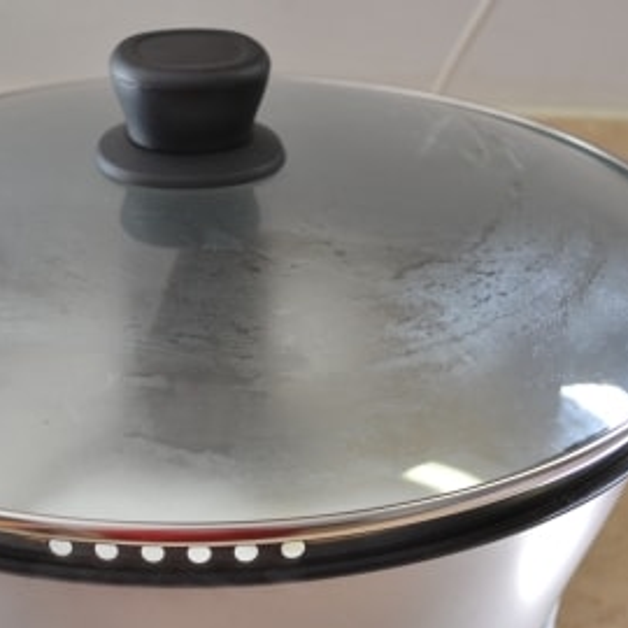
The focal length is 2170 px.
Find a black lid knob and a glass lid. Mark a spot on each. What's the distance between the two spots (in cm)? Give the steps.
Black lid knob: pixel (189, 110), depth ~ 65.1 cm
Glass lid: pixel (198, 319), depth ~ 60.2 cm
Difference in the image plane ~ 6.6 cm
Depth difference = 65.1 - 60.2 = 4.9 cm
Straight-line distance = sqrt(difference in the image plane**2 + depth difference**2) = sqrt(6.6**2 + 4.9**2) = 8.2 cm
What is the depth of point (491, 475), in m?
0.560
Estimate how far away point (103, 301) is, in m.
0.610
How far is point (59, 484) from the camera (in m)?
0.554
